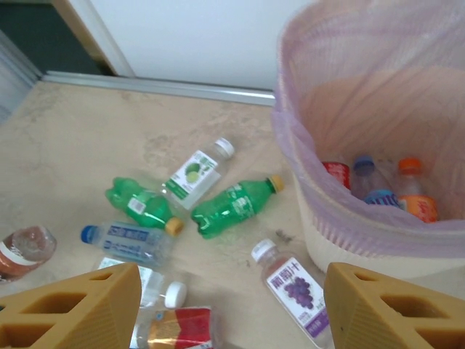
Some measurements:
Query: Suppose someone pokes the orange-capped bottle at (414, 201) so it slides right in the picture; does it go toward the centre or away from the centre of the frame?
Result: Away from the centre.
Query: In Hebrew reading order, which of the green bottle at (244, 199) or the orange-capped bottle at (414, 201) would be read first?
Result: The orange-capped bottle.
